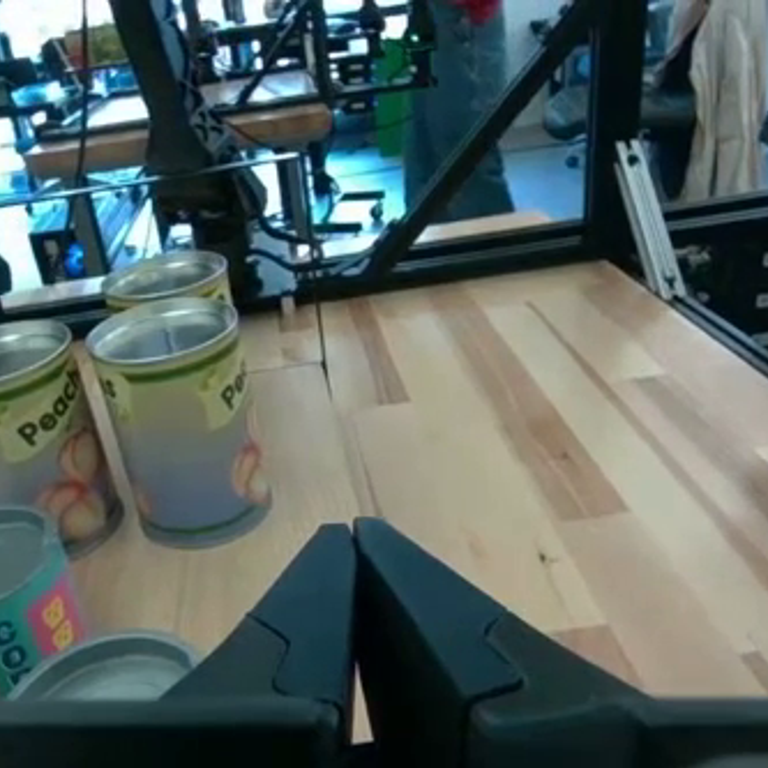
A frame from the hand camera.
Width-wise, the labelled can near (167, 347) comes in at 0.059 m.
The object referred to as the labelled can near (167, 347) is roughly 0.116 m long.
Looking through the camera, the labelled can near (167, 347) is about 0.327 m away.
